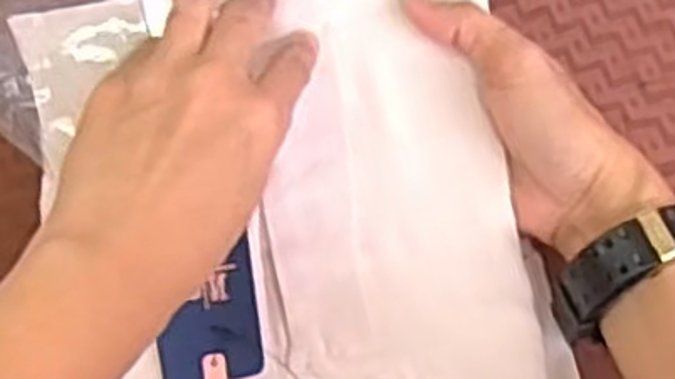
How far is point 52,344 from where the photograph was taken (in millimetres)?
358

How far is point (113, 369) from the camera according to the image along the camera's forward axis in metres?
0.37

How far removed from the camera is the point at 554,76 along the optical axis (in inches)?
18.20

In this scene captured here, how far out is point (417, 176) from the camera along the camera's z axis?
492 millimetres

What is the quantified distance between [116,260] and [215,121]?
6.2cm

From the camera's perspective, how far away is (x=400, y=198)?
0.49m

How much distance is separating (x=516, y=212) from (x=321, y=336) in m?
0.10

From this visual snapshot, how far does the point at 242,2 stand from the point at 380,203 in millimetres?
105

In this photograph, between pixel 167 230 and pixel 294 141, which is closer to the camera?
pixel 167 230

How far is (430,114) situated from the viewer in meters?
0.49

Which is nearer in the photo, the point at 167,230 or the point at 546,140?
the point at 167,230

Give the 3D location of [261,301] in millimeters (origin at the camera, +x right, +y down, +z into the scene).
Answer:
(-33, 49, 484)

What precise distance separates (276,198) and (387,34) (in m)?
0.09

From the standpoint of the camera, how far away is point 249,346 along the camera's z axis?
478 millimetres

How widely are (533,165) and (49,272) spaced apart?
207 mm

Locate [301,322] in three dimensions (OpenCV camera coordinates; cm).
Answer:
(-1.6, 5.9, 48.4)

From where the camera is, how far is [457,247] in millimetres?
485

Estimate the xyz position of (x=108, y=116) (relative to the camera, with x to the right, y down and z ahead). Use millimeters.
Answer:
(-83, -26, 411)

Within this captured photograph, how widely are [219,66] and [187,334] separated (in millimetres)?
129

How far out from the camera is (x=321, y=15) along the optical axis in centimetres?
49.6
